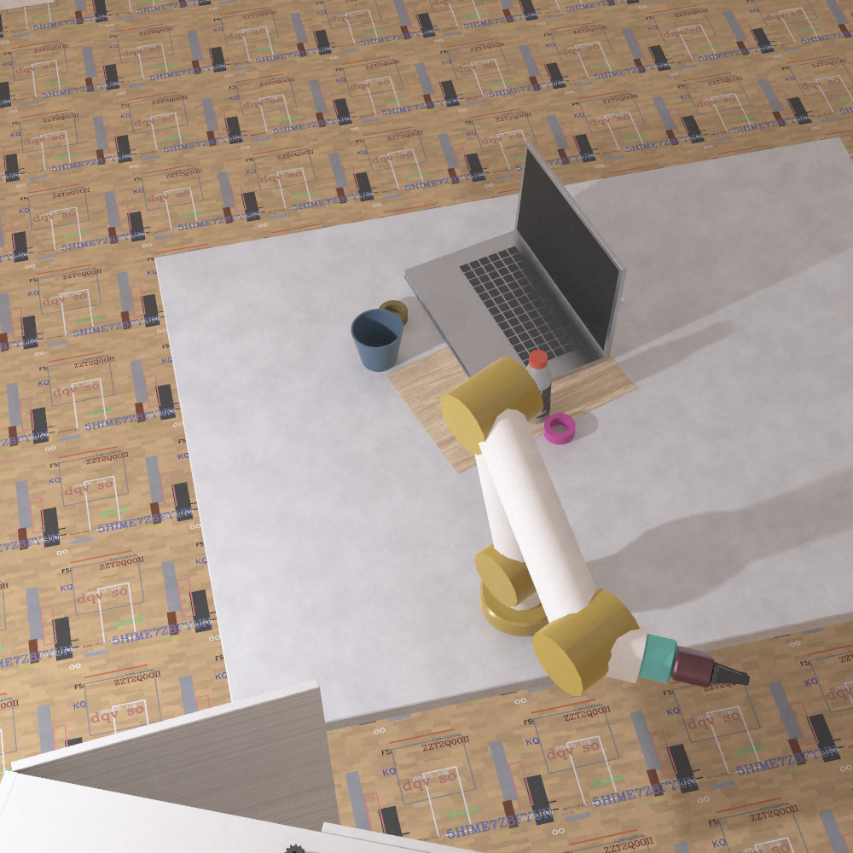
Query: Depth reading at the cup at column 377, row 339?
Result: 9.9 ft
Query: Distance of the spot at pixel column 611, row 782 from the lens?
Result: 10.5 ft
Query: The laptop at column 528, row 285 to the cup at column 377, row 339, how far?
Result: 0.9 ft
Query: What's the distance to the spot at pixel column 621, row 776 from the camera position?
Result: 10.5 ft
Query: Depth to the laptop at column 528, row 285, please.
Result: 10.1 ft
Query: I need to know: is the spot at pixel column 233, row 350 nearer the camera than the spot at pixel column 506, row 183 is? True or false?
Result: True
